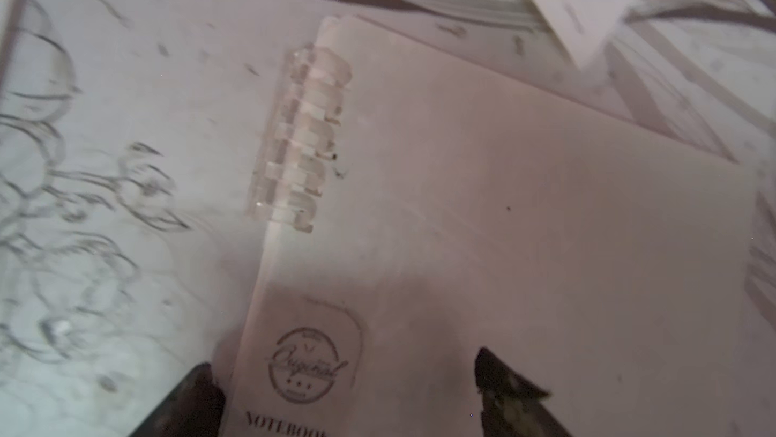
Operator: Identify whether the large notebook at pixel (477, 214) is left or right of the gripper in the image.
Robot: Right.
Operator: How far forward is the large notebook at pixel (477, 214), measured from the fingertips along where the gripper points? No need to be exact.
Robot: 3 cm.
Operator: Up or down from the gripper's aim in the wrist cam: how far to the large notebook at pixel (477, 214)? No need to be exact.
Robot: 3 cm up.
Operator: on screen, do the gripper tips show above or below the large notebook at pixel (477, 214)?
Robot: Below.
